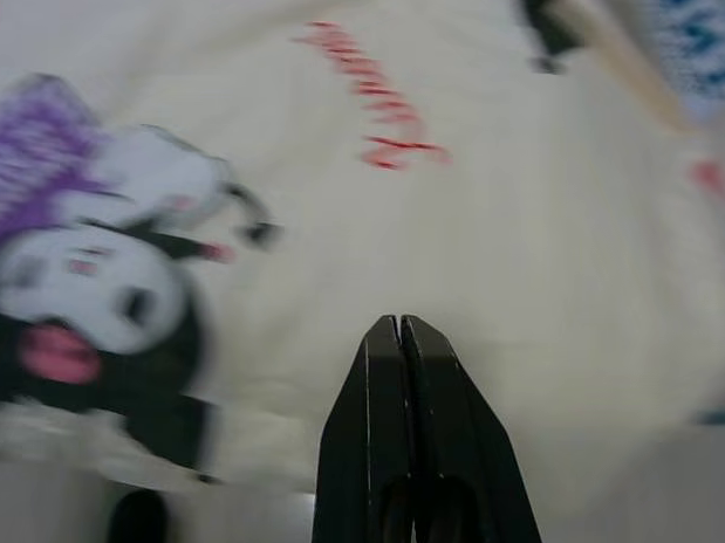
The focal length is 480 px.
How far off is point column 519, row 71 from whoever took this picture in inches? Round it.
13 in

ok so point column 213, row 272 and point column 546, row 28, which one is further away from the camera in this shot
Point column 546, row 28

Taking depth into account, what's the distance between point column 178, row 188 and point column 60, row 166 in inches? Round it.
3 in

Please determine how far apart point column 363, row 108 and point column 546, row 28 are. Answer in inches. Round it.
6 in

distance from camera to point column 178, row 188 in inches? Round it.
11 in

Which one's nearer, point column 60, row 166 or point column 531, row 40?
Point column 60, row 166

